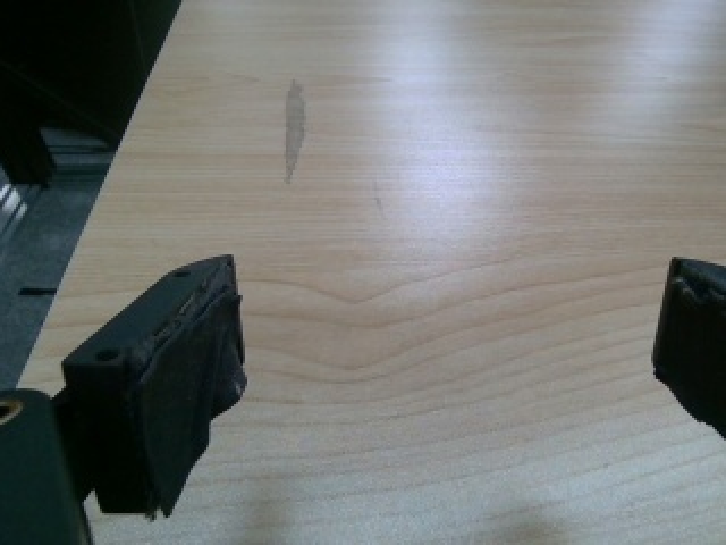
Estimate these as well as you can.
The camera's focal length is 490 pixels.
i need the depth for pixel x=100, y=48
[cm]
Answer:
114.0 cm
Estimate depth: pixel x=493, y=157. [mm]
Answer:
223 mm
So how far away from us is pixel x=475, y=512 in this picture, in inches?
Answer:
4.5 in
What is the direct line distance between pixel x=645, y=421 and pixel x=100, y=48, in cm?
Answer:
132.3 cm
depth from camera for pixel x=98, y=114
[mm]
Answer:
1234 mm
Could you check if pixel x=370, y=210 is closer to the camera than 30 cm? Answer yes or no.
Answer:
yes
